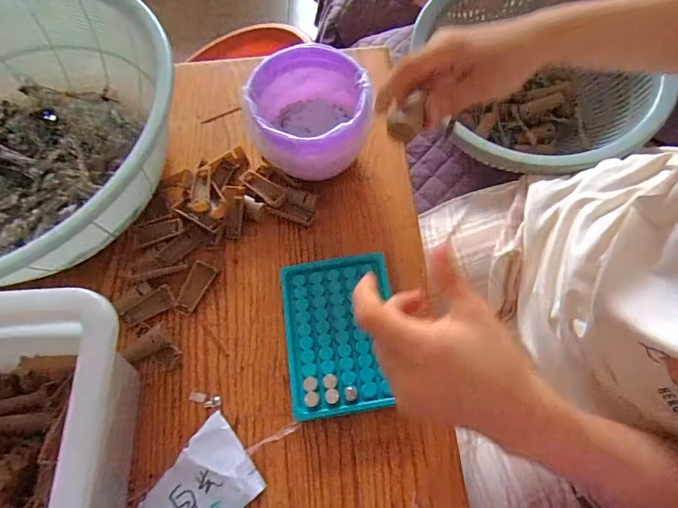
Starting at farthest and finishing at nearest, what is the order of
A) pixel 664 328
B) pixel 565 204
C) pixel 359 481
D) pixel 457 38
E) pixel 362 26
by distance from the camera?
pixel 362 26 → pixel 565 204 → pixel 359 481 → pixel 457 38 → pixel 664 328

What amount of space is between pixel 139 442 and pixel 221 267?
160 millimetres

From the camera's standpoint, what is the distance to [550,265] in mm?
378

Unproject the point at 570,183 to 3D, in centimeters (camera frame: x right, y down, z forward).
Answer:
(22.6, -6.9, 39.7)

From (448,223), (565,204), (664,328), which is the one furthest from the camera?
(448,223)

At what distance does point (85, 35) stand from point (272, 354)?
38.8 cm

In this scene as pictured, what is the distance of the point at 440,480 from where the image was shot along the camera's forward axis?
0.326 m

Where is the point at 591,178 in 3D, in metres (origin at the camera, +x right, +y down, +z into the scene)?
(0.240, -0.071, 0.387)

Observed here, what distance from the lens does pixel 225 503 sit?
32.4 cm

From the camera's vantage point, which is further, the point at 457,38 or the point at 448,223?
the point at 448,223

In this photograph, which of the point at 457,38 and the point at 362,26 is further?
the point at 362,26

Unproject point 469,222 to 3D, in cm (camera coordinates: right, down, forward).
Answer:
(13.4, -3.3, 42.3)

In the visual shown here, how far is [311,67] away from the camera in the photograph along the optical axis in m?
0.406

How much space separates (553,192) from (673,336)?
0.187 m

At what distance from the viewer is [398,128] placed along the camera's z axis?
11.62 inches

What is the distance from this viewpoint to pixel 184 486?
33.0 cm

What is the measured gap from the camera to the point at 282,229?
41.2 cm

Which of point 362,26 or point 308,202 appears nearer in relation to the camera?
point 308,202

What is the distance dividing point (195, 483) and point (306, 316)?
155 mm

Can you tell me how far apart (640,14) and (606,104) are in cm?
22.4

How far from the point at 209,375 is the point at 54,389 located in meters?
0.115

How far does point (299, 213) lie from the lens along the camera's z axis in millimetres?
418

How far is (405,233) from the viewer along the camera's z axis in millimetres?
414
